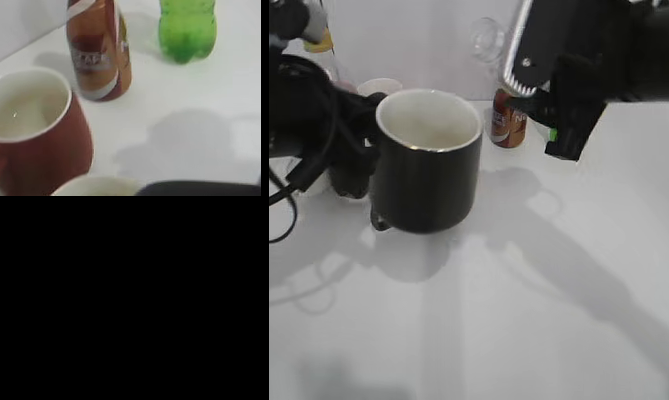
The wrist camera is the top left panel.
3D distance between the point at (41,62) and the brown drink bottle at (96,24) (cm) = 13.9
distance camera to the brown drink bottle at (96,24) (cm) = 39.0
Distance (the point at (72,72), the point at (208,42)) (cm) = 14.9
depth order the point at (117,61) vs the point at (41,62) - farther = point at (41,62)
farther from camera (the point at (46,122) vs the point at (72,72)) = point at (72,72)
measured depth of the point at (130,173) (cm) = 38.6
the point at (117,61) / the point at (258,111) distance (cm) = 13.9
